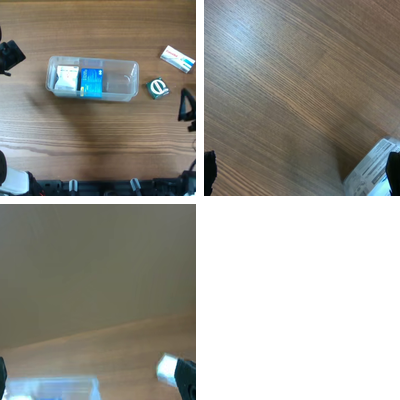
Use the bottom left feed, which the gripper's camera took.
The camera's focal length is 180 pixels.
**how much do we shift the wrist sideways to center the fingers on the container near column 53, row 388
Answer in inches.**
4.0 in to the left

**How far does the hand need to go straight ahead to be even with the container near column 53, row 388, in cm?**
22.7 cm

